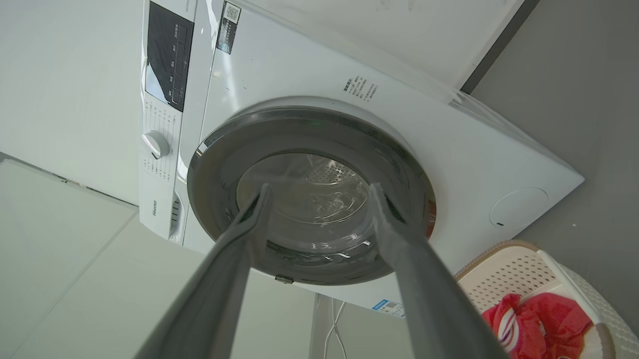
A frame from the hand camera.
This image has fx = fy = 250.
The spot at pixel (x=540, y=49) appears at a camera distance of 0.682 meters.
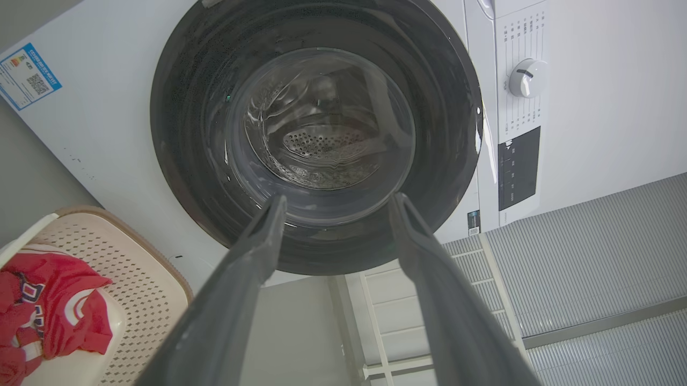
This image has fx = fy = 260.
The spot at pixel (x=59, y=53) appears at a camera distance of 0.358 meters.
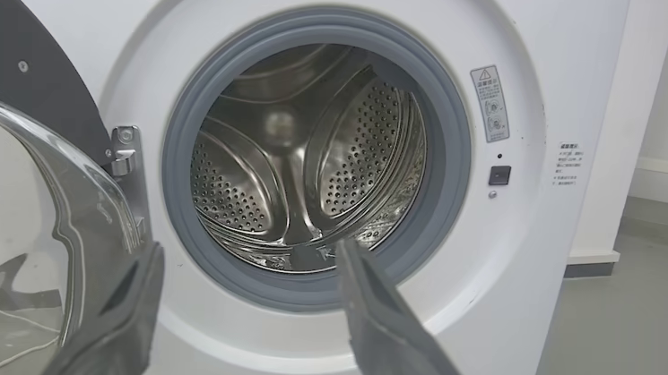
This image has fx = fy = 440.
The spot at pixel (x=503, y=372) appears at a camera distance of 0.605 meters.
